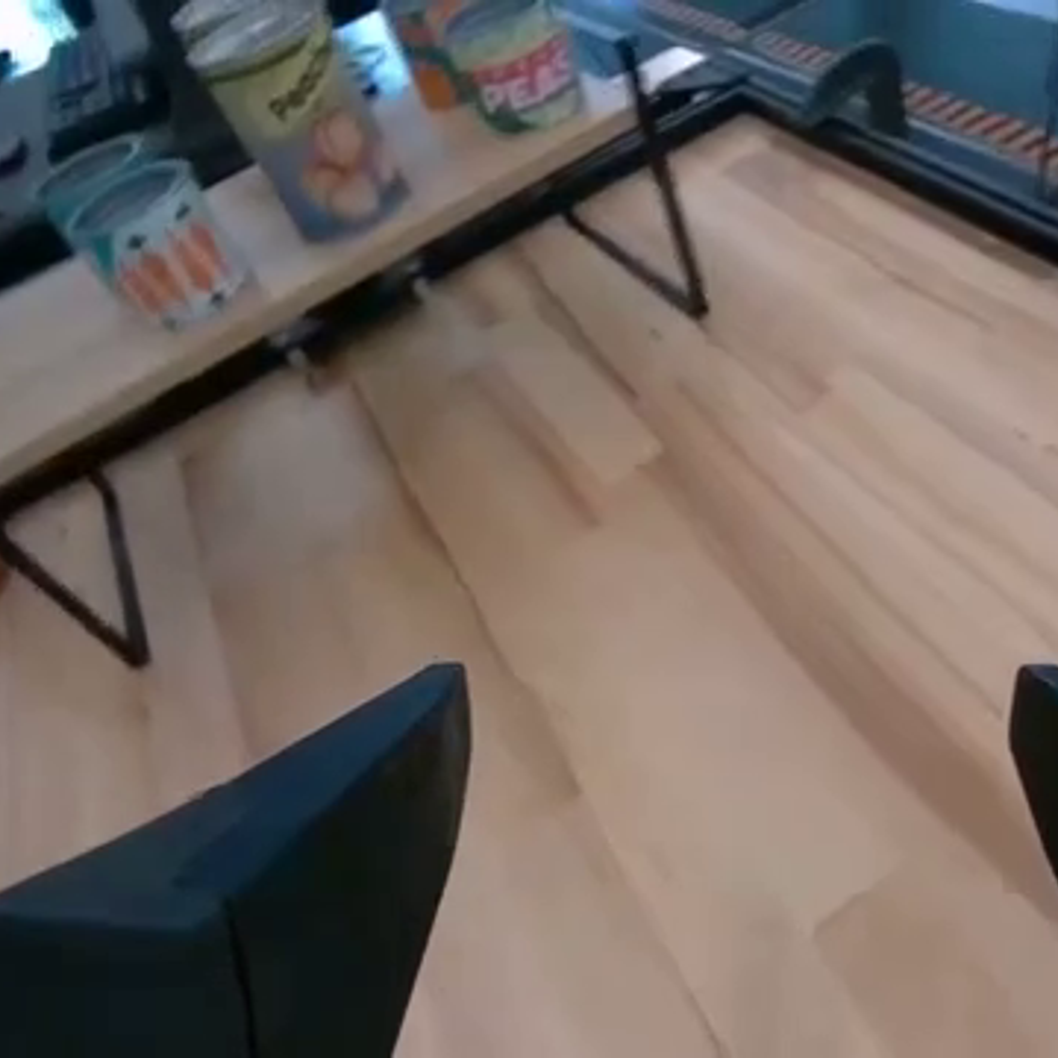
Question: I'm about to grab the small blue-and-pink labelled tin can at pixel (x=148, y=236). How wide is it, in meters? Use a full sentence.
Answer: The real-world width of the small blue-and-pink labelled tin can at pixel (x=148, y=236) is close to 0.061 meters.

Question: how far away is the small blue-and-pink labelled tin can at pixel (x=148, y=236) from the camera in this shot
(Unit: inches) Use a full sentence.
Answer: The distance from the camera to the small blue-and-pink labelled tin can at pixel (x=148, y=236) is 17.9 inches.

